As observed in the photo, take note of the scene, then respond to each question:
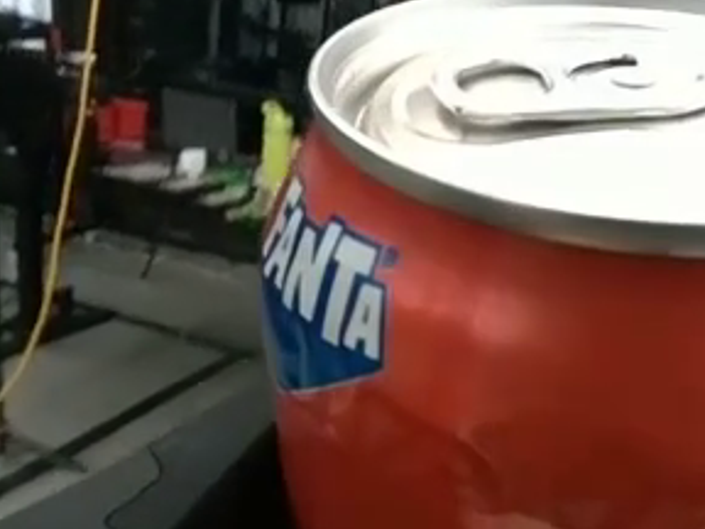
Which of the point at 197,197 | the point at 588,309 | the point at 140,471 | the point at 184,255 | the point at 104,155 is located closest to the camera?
the point at 588,309

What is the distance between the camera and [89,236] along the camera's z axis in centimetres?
412.4

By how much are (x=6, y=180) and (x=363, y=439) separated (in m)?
2.407

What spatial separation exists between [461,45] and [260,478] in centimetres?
4.6

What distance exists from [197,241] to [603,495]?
4049 millimetres

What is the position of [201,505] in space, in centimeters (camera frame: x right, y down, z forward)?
(-1.2, 2.0, 6.7)

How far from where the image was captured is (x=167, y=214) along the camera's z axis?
214.1 centimetres

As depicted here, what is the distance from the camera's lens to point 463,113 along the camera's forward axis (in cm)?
6.7

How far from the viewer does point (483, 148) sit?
0.064 metres

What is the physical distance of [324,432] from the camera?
66mm

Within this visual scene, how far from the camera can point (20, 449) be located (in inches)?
91.51

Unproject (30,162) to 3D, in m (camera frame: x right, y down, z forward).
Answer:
(-0.847, -0.275, 2.272)

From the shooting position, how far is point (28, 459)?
2288mm

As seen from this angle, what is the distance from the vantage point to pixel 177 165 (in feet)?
7.863

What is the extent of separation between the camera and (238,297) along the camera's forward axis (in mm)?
3579

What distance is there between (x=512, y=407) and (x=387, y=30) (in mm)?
42

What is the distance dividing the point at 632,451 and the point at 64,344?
3152 millimetres

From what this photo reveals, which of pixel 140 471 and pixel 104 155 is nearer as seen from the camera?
pixel 140 471

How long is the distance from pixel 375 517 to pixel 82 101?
7.261 ft

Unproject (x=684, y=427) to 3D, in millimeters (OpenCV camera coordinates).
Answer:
(23, 11, 51)

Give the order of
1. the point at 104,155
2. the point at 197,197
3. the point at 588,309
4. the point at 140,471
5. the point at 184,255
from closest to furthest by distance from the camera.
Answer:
the point at 588,309, the point at 140,471, the point at 197,197, the point at 104,155, the point at 184,255

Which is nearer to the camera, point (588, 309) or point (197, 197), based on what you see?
point (588, 309)

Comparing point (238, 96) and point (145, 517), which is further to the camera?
point (238, 96)
